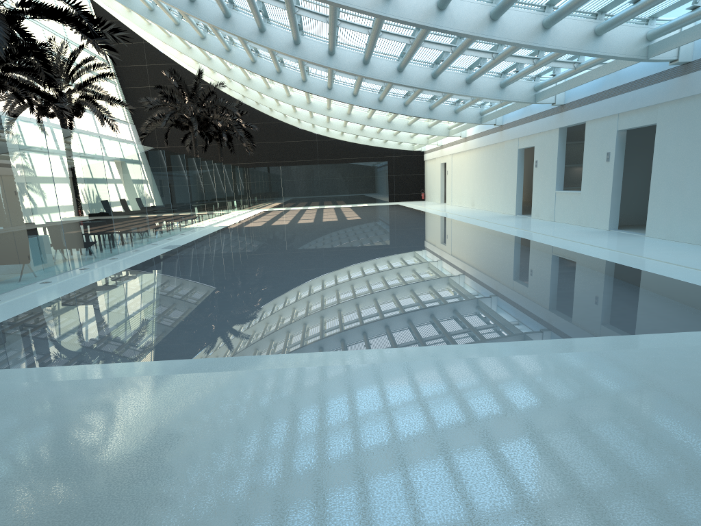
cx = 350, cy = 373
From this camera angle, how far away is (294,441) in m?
3.37

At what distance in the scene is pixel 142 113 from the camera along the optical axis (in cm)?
3896

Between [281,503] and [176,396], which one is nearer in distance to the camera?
[281,503]

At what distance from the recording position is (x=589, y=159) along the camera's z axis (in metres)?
15.4

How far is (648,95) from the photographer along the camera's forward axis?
12.4m

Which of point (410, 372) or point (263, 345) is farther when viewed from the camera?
point (263, 345)

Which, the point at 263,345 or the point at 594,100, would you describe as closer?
the point at 263,345

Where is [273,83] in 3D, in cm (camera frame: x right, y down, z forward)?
(-353, -1332, 2735)

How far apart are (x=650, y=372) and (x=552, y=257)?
6914mm

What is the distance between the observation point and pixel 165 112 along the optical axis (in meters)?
28.4

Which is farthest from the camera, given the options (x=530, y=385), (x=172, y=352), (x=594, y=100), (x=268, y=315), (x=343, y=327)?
(x=594, y=100)

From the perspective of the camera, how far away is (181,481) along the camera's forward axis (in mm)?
2965

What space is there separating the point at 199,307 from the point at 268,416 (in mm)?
4215

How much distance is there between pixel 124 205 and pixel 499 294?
36.2ft

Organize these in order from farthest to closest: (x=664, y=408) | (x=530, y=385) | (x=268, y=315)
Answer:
1. (x=268, y=315)
2. (x=530, y=385)
3. (x=664, y=408)

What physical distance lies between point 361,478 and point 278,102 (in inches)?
1305

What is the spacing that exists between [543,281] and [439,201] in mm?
29405

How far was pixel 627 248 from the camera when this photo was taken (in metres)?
10.9

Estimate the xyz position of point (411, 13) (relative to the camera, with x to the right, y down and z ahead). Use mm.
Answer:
(1066, -6343, 10498)

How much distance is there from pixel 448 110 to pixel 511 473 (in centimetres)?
2213

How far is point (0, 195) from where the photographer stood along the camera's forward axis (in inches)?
364

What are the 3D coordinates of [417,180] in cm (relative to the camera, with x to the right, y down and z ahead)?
(462, -1328, 4093)

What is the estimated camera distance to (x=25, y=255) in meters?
9.92
